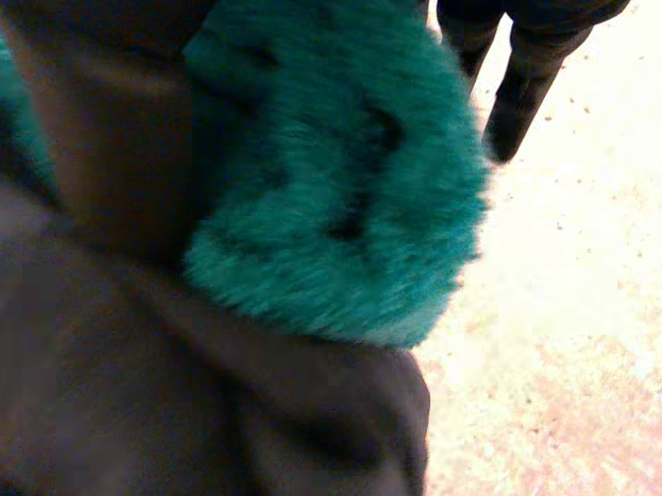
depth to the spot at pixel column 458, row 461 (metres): 0.537
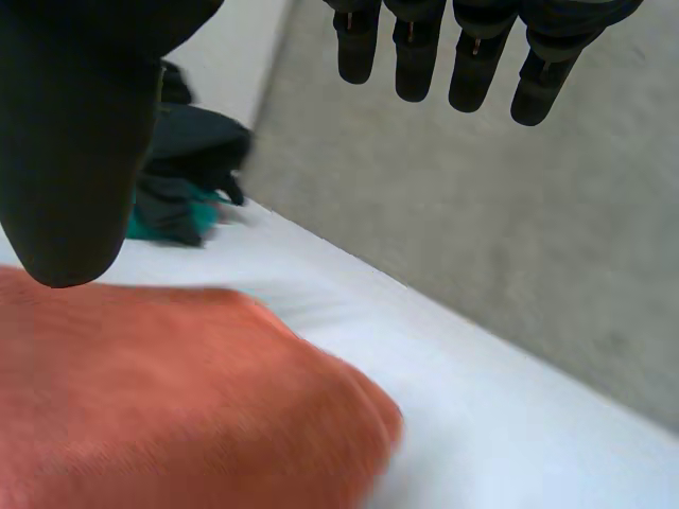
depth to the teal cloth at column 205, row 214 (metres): 0.570
